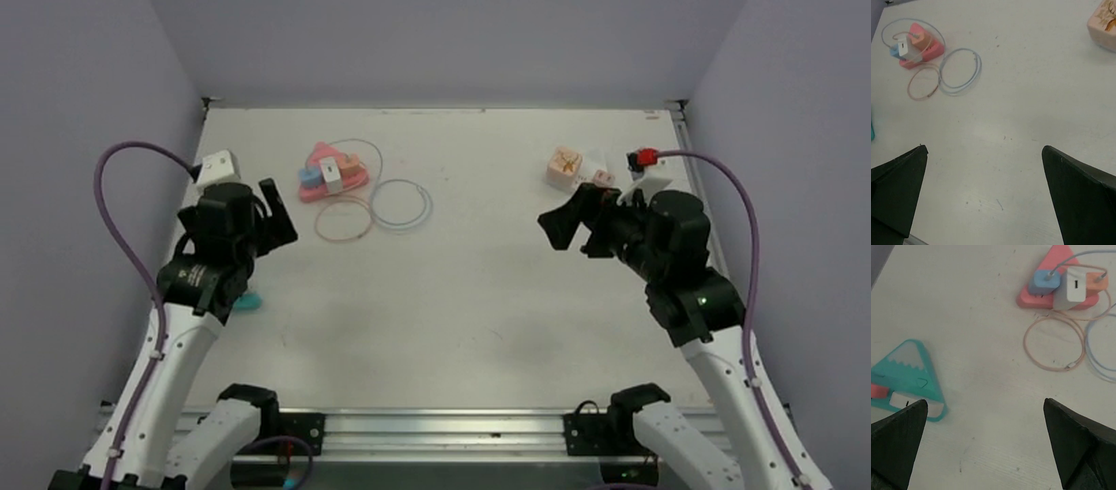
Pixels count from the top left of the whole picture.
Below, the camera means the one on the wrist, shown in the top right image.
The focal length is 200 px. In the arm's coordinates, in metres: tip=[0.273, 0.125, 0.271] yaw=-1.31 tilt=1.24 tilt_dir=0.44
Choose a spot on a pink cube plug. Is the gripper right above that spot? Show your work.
Pink cube plug: pixel (1115, 21)
Spot straight below the gripper: (1050, 175)
Error right in the picture ≈ 0.133 m
Error up in the picture ≈ 0.212 m
Picture right, in the arm's axes = (cos(yaw), sin(yaw)) = (cos(-1.31), sin(-1.31)) = (0.258, -0.966)
Picture up, in the arm's axes = (-sin(yaw), cos(yaw)) = (0.966, 0.258)
Move = error right × picture right + error up × picture up = 0.133 × (0.258, -0.966) + 0.212 × (0.966, 0.258) = (0.239, -0.074) m
Target = tip + move = (0.273, 0.125) + (0.239, -0.074) = (0.512, 0.051) m
Distance to move = √(0.239² + (-0.074)²) = 0.250 m
Lined up (within 0.02 m)? 0.250 ≥ 0.02, so no
